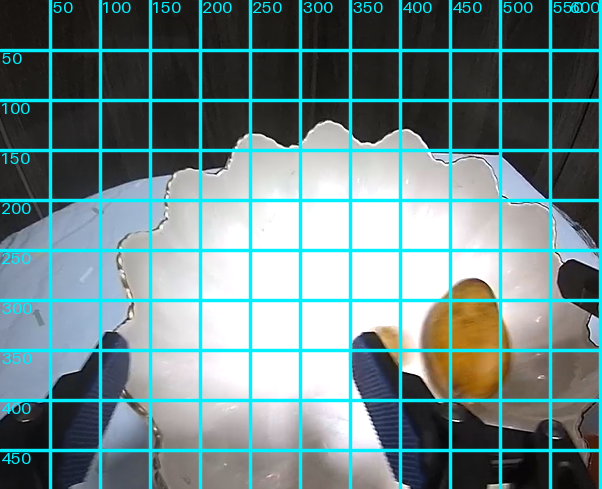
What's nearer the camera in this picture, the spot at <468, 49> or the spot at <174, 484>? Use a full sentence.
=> Between the spot at <468, 49> and the spot at <174, 484>, the one closer to the camera is the spot at <174, 484>.
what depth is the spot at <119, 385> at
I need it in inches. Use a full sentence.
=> Measured from the camera, the spot at <119, 385> is 3.7 inches away.
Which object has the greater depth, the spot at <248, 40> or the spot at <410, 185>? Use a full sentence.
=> Of the spot at <248, 40> and the spot at <410, 185>, the more remote from the camera is the spot at <248, 40>.
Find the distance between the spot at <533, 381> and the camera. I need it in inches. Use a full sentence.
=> Looking through the camera, the spot at <533, 381> is about 7.4 inches away.
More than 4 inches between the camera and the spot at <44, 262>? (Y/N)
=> Y
